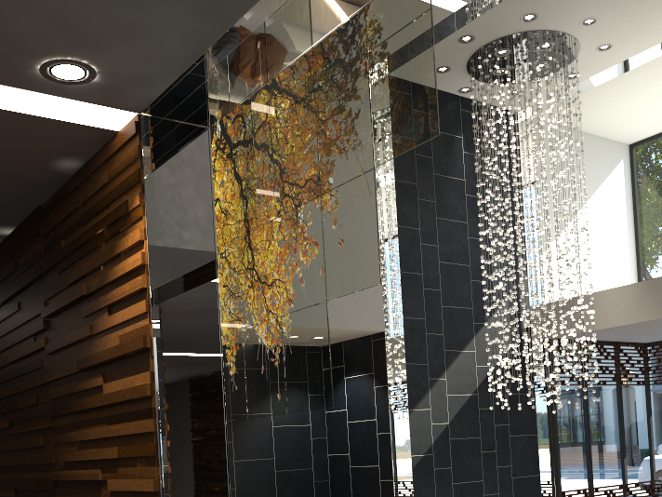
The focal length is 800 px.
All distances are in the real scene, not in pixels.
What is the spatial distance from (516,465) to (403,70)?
7671 millimetres

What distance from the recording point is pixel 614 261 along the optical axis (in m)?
12.6

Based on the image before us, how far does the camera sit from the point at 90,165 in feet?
12.2

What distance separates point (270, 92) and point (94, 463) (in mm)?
2431

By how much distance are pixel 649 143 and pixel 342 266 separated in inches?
403

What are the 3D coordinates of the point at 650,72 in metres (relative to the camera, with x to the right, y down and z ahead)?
(4.01, -2.13, 10.92)

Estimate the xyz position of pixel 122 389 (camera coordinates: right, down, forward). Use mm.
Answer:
(-864, 572, 3267)

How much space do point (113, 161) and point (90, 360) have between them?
863mm

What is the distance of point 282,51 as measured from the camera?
2.96m

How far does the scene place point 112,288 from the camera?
3.48m

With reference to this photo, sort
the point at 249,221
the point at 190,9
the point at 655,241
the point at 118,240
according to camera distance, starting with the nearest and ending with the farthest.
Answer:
the point at 190,9 < the point at 118,240 < the point at 249,221 < the point at 655,241

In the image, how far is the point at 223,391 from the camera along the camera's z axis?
3262mm

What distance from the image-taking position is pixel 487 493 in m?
9.97

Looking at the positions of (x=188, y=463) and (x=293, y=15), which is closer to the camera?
(x=293, y=15)

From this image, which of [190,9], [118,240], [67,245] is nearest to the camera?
[190,9]

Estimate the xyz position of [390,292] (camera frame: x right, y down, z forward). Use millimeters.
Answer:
(707, 532, 9741)

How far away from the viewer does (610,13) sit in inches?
373

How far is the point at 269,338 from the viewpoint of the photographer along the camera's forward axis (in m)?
4.75

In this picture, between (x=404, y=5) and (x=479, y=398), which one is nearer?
(x=404, y=5)

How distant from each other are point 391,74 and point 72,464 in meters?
2.42

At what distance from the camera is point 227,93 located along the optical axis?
3.24 metres

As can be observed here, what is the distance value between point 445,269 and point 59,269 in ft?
22.7
